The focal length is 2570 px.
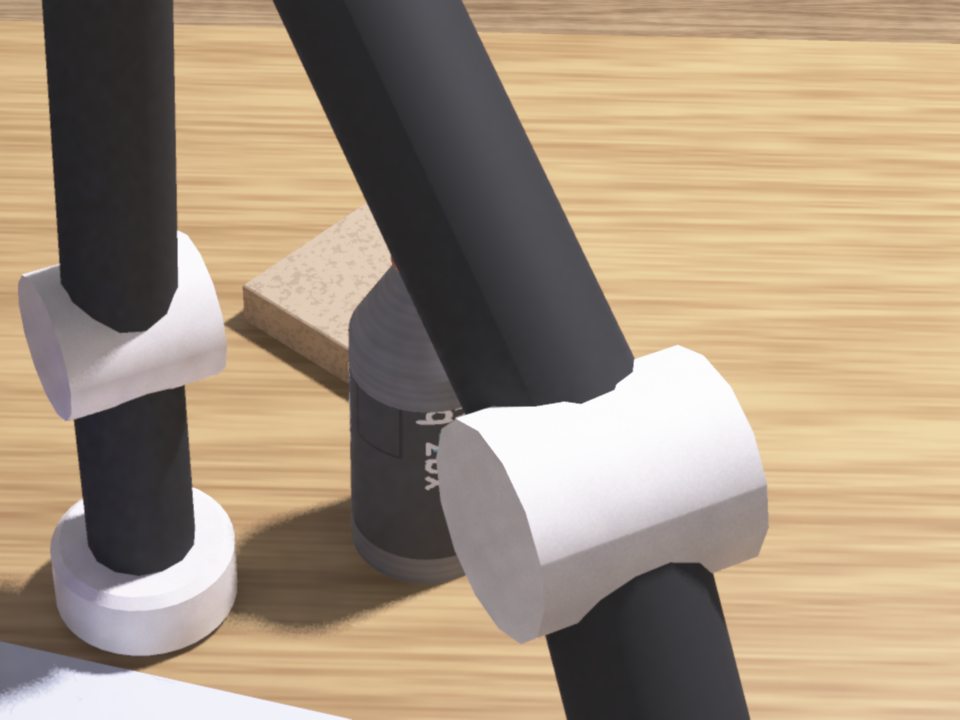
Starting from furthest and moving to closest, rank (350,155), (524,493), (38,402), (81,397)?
1. (38,402)
2. (81,397)
3. (350,155)
4. (524,493)

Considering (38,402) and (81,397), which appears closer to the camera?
(81,397)

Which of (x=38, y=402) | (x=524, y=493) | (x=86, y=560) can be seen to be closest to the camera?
(x=524, y=493)

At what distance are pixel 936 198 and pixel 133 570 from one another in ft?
1.592

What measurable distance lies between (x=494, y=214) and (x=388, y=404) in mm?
403

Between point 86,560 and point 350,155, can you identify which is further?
point 86,560

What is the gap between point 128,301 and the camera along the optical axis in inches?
37.49

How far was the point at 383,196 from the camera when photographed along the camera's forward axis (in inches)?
25.68

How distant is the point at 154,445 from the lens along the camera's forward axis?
1.009m

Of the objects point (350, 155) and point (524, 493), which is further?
point (350, 155)

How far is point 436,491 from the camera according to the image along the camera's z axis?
106.4 cm

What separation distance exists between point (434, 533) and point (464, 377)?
444mm

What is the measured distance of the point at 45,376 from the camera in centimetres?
99.5

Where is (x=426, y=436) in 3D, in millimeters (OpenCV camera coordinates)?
(-22, 31, 1043)

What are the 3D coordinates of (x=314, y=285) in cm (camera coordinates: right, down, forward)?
(-7.8, -3.5, 121.3)

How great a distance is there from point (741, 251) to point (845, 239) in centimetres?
5.4

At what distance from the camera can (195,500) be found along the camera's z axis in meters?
1.086

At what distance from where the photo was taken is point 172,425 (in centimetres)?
101.0

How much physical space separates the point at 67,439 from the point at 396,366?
210 mm

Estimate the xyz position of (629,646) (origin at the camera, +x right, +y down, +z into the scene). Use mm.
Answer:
(36, 70, 626)

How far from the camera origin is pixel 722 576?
1.108 metres

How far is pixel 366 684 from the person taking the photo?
3.470 feet

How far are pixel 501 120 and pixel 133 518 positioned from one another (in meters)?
0.423
